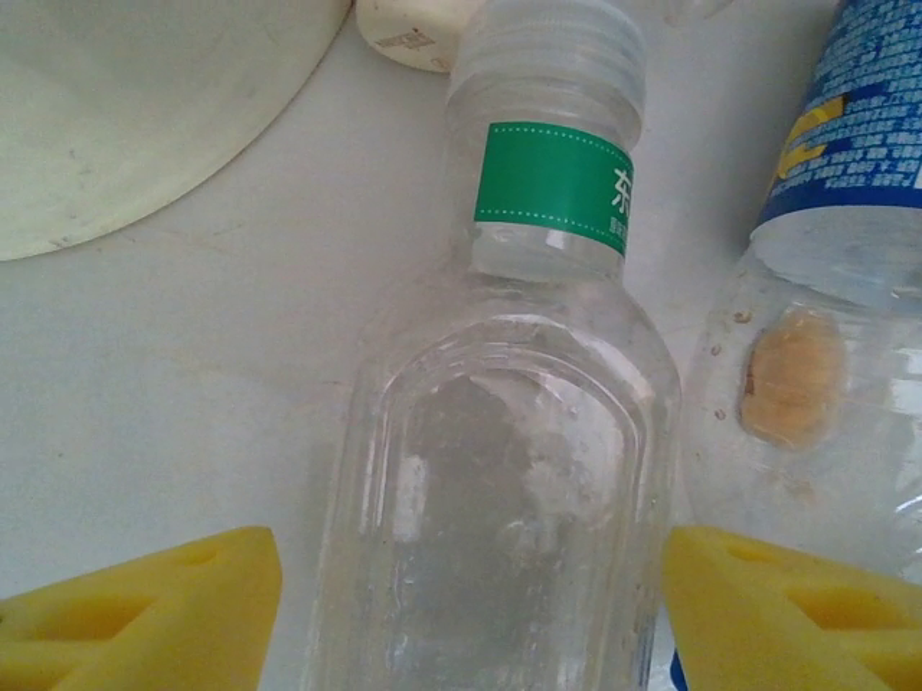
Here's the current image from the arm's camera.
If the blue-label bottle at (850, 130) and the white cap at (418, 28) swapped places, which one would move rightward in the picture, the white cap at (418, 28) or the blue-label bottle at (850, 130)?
The white cap.
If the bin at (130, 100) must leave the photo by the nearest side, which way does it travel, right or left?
Left.
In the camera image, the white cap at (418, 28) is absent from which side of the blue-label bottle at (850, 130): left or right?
Right.
